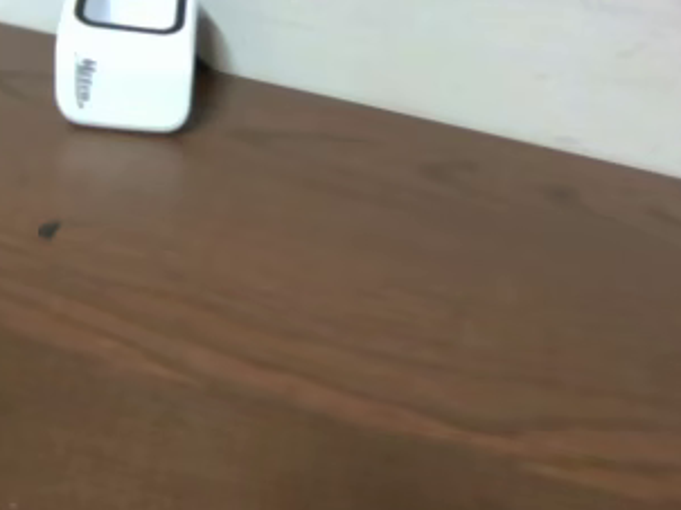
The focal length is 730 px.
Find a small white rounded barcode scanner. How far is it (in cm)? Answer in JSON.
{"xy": [129, 10], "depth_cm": 49.3}
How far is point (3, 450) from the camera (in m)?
0.273
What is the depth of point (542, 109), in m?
0.566
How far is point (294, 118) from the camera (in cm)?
55.0
